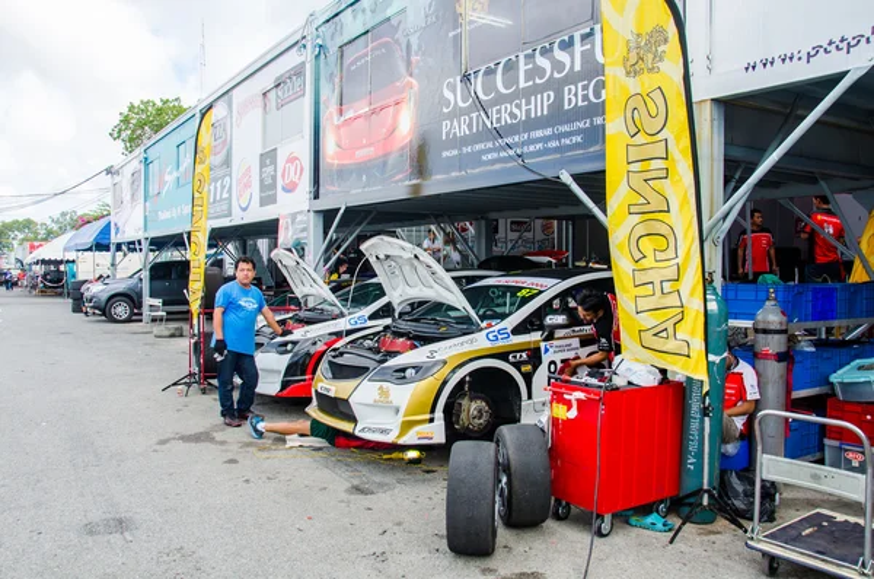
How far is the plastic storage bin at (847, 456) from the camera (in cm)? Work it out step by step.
Edges: (823, 452), (865, 459)
Physical size ≈ 32.3 cm
Size in the image = √((865 − 823)² + (459 − 452)²) = 43 px
Focal length ≈ 670 px
Distance from the camera = focal length × physical size ÷ size in the image = 670 × 32.3 ÷ 43 = 503.3 cm
